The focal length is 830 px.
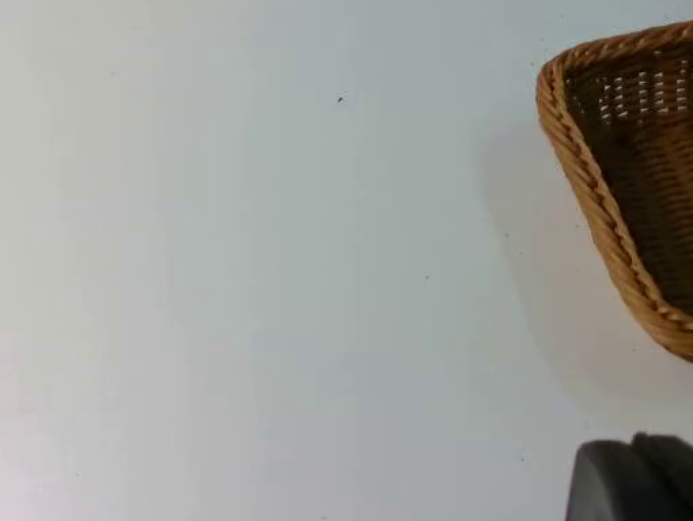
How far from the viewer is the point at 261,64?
1.905 ft

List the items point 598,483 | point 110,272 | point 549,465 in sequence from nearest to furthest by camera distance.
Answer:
1. point 598,483
2. point 549,465
3. point 110,272

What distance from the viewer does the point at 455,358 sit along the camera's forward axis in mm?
433

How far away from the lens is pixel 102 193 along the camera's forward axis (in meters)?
0.525

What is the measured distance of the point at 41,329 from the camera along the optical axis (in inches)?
18.49

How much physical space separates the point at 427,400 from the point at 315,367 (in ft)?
0.200

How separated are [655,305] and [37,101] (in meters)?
0.430

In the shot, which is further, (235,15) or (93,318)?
(235,15)

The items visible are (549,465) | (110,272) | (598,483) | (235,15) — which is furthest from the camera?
(235,15)

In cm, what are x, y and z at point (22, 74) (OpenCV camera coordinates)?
(-23.5, -13.5, 60.2)

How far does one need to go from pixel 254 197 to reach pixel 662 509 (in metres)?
0.429

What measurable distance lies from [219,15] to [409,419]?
1.154 feet

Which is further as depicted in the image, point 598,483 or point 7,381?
point 7,381

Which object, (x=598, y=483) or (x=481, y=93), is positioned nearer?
(x=598, y=483)

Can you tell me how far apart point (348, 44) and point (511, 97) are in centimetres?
12.3

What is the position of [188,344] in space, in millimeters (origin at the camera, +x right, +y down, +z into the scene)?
(-87, 46, 454)

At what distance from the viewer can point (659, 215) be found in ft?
1.525

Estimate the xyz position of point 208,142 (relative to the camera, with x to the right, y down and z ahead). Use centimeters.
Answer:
(-9.0, -7.7, 54.2)

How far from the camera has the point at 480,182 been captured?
499 mm

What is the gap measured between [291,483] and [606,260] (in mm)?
187

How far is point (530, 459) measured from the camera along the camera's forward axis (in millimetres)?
399

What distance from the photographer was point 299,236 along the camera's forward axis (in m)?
0.490

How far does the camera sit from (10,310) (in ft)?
1.573
